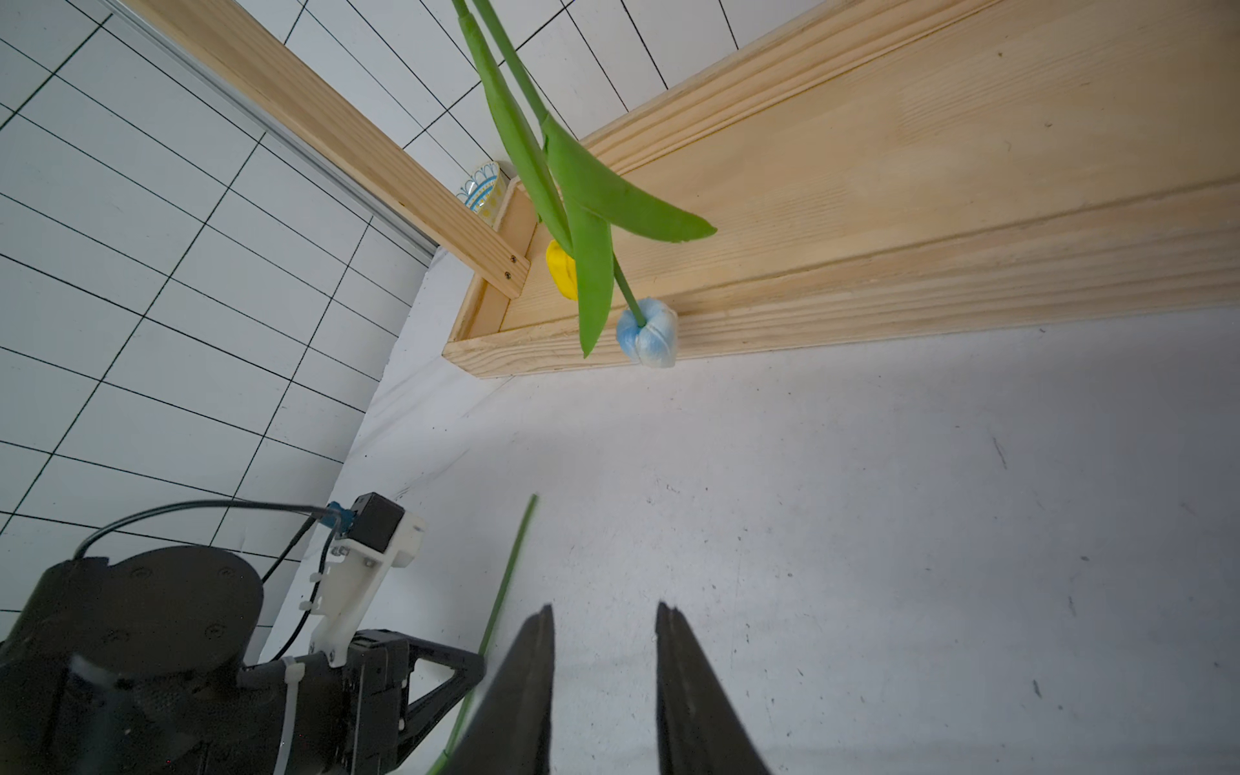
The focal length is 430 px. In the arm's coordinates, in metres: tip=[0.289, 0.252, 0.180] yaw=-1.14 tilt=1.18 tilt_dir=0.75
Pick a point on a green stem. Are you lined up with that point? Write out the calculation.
Green stem: pixel (639, 318)
Spot straight below the gripper: (814, 679)
Error right in the image ~ -0.039 m
Error up in the image ~ 0.176 m
Image right, in the arm's axes = (cos(yaw), sin(yaw)) = (cos(-1.14), sin(-1.14)) = (0.418, -0.909)
Image up, in the arm's axes = (-sin(yaw), cos(yaw)) = (0.909, 0.418)
Move = error right * image right + error up * image up = -0.039 * (0.418, -0.909) + 0.176 * (0.909, 0.418) = (0.144, 0.109) m
Target = tip + move = (0.289, 0.252) + (0.144, 0.109) = (0.433, 0.361) m
Distance to move = sqrt(0.144**2 + 0.109**2) = 0.181 m
Lined up (within 0.02 m)? 0.181 >= 0.02, so no
